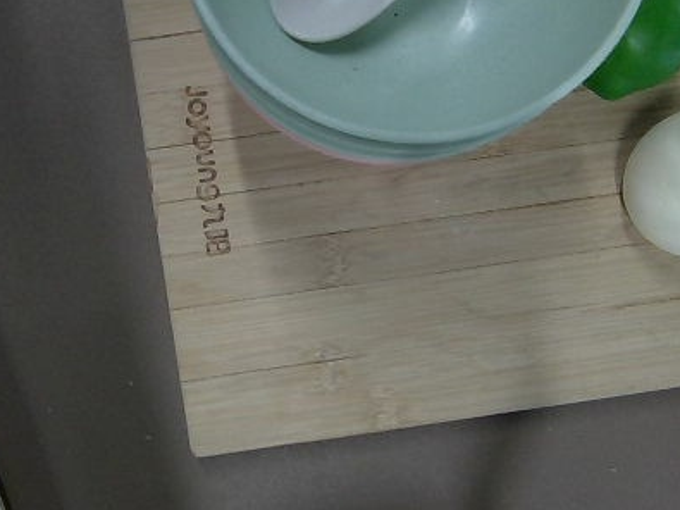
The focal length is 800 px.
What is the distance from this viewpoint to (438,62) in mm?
266

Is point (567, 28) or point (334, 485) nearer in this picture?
point (567, 28)

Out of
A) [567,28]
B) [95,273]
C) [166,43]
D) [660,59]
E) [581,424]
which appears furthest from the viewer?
[581,424]

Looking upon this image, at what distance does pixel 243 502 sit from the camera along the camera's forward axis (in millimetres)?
355

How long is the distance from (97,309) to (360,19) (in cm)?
17.3

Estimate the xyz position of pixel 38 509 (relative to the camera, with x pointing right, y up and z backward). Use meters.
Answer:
(-0.134, -0.113, -0.350)

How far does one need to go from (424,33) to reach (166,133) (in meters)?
0.115

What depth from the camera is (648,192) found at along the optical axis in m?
0.319

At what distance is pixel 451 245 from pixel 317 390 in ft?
0.271

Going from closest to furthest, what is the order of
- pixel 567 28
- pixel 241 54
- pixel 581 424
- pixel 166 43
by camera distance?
pixel 241 54, pixel 567 28, pixel 166 43, pixel 581 424

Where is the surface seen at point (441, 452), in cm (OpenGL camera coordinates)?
(4.5, -8.7, -36.0)

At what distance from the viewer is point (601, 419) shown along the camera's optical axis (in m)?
0.364

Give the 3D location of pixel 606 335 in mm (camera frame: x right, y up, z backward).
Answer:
(112, -34, -344)

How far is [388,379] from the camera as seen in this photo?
33.8 centimetres

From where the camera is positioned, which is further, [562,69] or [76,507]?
[76,507]

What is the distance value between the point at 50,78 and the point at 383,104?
0.158 meters

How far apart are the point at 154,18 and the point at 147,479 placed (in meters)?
0.199

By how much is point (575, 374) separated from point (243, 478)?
0.494 feet

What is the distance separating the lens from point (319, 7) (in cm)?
25.7

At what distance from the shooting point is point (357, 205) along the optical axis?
33.0 centimetres

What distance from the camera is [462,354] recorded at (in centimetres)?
34.0

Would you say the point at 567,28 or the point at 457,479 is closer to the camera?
the point at 567,28

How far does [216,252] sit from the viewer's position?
1.074 ft
